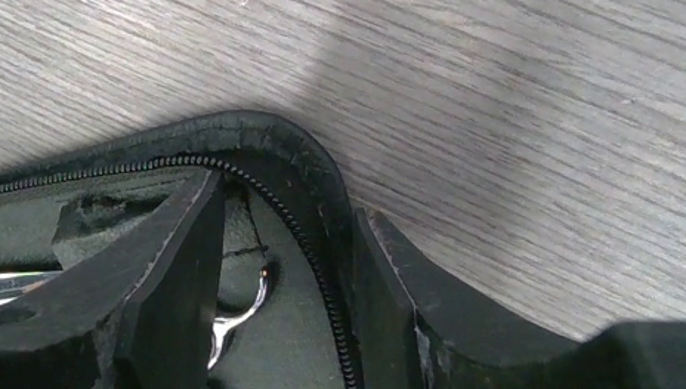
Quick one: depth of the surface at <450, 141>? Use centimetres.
14.6 centimeters
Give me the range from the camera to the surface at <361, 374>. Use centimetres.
16.2 centimeters
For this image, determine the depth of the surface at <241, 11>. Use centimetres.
15.0 centimeters
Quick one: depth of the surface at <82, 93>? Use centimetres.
16.8 centimeters
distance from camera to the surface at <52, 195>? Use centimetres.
17.2 centimeters
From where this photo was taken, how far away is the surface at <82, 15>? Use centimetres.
16.2 centimeters
